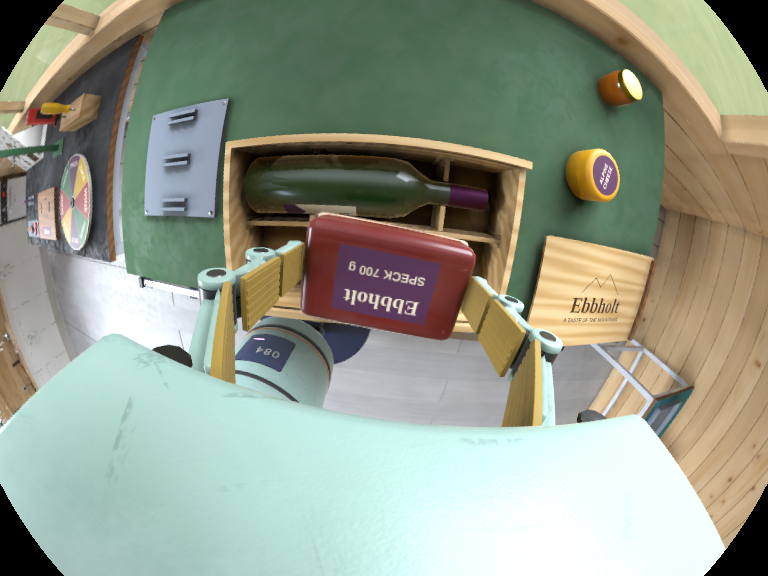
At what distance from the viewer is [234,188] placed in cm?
26.3

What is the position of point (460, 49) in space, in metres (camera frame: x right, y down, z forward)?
(0.118, -0.367, 0.267)

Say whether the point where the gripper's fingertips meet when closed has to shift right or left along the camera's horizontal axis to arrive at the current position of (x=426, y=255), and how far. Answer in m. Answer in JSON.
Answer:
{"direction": "right", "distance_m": 0.032}

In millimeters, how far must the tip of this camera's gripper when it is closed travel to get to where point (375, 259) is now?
19

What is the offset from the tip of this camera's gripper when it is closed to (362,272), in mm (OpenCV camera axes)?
(-18, -8, 3)

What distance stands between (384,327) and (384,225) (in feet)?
0.29

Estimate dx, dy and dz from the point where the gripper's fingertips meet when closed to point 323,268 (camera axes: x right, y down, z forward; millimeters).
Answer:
(-49, -11, 3)

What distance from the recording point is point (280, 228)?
365mm

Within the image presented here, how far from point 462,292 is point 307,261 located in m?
0.13

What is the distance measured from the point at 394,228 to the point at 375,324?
0.271 ft

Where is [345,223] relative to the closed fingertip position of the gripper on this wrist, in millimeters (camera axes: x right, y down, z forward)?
(-31, -45, -5)

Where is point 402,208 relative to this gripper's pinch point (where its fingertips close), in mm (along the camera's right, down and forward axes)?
(20, -87, 89)

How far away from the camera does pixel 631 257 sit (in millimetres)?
353

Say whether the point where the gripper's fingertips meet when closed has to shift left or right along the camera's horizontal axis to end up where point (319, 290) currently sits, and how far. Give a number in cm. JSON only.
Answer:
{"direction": "left", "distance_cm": 5.4}

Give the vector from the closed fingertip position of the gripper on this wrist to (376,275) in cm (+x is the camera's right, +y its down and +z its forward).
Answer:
(-0.7, -0.5, 0.3)

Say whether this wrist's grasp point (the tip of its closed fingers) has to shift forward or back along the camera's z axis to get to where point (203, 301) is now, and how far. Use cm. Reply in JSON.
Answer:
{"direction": "back", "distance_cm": 9.6}

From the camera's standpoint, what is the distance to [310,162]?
0.879 ft

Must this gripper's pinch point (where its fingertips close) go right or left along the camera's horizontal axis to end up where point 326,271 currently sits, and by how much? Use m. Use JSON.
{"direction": "left", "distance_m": 0.047}

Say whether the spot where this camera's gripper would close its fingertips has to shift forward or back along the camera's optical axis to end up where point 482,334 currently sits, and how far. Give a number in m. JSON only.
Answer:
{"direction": "back", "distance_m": 0.030}

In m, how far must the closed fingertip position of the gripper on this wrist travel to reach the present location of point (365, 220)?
0.06
